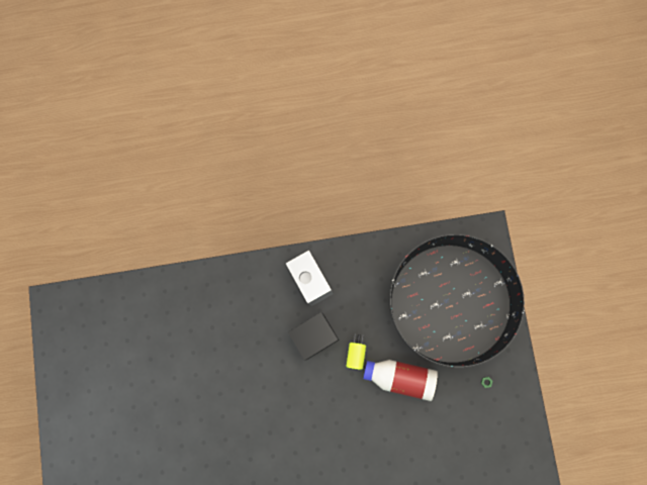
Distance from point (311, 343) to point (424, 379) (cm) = 18.8
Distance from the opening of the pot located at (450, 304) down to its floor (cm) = 8.0
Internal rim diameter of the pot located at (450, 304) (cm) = 20.5
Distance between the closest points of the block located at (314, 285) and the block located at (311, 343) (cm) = 2.1
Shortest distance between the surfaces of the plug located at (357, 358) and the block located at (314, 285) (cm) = 7.8
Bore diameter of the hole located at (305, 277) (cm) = 2.1
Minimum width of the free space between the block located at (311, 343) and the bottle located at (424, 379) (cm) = 5.8
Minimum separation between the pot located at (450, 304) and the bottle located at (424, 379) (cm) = 1.4
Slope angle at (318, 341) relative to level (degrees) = 0
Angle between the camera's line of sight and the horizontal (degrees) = 80
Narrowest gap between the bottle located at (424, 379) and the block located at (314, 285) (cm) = 12.6
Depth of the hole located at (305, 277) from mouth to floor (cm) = 1.8
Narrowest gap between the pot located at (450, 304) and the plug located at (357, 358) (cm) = 5.5
